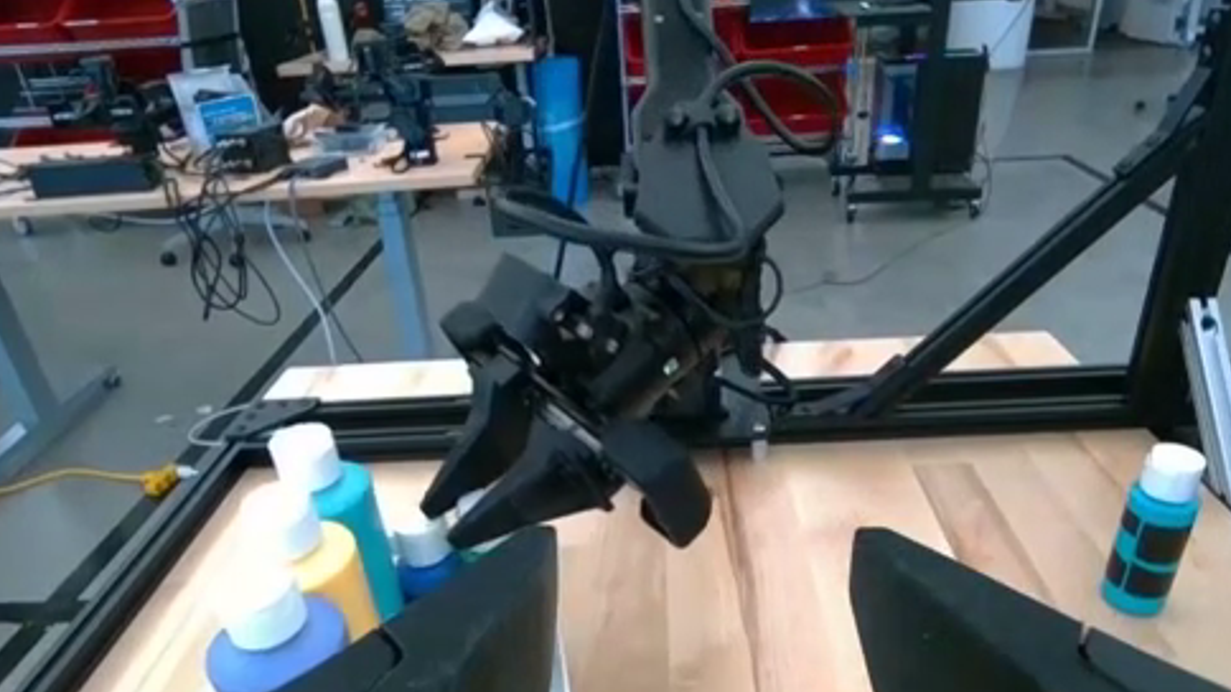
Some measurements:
### Along its longest axis, how long is the teal bottle, in m?
0.101 m

### From the camera, how far is the teal bottle, in m?
0.449 m

